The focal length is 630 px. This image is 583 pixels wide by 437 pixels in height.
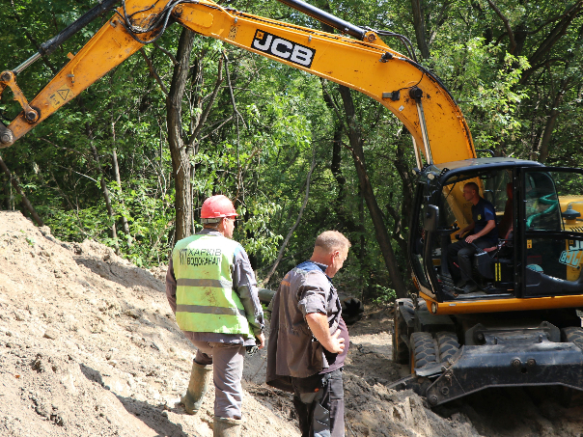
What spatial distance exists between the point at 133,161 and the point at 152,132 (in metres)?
0.75

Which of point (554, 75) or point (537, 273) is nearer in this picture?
point (537, 273)

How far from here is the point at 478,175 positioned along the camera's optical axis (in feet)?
22.9

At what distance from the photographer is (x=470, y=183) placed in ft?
23.8

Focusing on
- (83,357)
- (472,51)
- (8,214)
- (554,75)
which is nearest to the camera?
(83,357)

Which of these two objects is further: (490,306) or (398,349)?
(398,349)

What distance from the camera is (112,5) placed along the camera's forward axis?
6866 millimetres

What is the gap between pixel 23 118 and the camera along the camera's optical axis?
22.0ft

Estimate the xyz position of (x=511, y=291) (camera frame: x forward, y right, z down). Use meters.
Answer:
(6.89, 2.37, 0.79)

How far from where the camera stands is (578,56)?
536 inches

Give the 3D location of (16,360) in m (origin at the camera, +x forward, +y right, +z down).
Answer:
(4.39, -1.93, 1.00)

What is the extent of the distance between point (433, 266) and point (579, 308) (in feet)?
6.29

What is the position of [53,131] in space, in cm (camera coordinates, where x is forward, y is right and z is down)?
(1108, -424, -155)

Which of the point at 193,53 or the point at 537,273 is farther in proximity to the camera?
the point at 193,53

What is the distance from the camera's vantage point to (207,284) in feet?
14.2

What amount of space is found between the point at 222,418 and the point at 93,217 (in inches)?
318

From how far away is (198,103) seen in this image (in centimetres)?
1305

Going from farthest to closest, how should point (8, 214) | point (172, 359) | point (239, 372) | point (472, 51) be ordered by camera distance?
point (472, 51)
point (8, 214)
point (172, 359)
point (239, 372)

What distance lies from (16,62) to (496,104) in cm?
864

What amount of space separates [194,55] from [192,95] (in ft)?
2.84

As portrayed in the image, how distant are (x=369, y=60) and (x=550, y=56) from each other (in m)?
9.08

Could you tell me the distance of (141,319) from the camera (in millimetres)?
7130

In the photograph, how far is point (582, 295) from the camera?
22.9 ft
